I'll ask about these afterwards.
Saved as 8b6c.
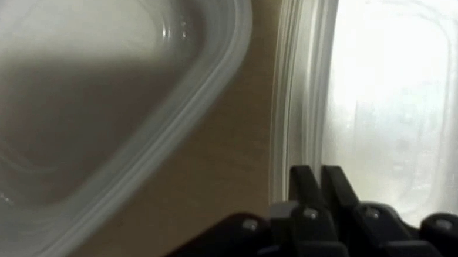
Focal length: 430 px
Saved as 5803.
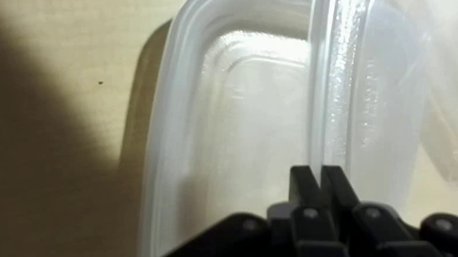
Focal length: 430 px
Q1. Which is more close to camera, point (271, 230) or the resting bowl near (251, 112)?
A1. point (271, 230)

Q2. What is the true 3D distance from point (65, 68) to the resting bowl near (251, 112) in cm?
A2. I'd say 12.8 cm.

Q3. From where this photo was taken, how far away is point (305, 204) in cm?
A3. I'd say 13.3 cm.

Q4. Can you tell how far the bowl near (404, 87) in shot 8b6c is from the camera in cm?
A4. 22.6 cm or so.

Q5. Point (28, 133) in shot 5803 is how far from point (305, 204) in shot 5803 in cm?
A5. ~22.4 cm

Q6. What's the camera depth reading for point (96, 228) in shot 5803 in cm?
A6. Somewhere near 30.4 cm.

